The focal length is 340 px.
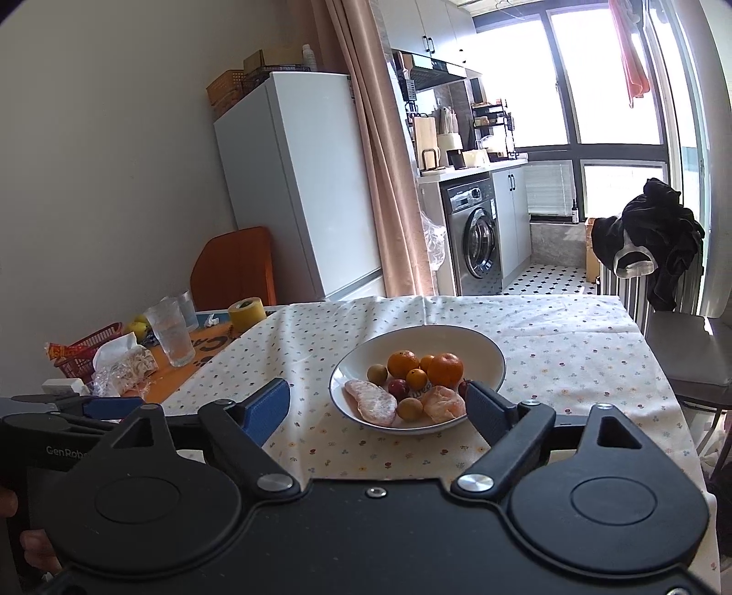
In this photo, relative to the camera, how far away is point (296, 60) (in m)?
1.113

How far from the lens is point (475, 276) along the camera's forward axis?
6.576 feet

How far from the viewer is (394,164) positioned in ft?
4.459

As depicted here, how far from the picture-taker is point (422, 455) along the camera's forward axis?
1.024 ft

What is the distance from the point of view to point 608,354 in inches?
14.68

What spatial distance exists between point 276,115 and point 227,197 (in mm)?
568

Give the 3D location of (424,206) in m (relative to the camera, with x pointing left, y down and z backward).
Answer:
(-0.257, -0.510, -1.767)

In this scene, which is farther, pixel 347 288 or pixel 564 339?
pixel 347 288

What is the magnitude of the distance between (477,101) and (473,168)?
1235mm

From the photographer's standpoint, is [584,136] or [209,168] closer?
[209,168]

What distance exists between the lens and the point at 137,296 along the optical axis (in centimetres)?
118.4

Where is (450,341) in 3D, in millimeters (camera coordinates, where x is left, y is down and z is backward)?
(-101, 53, -454)

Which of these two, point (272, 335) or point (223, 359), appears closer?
point (223, 359)

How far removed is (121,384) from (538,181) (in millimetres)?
3036

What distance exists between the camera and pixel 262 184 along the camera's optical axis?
1.233 m

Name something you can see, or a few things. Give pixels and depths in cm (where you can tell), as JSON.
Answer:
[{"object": "white bowl", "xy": [458, 341], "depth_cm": 44.6}, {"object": "red basket", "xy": [87, 353], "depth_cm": 57.2}, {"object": "grey chair", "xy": [686, 353]}, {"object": "yellow tape roll", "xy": [247, 314], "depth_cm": 69.9}]

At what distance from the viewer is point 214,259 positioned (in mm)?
1356

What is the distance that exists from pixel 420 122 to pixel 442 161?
20.63 inches
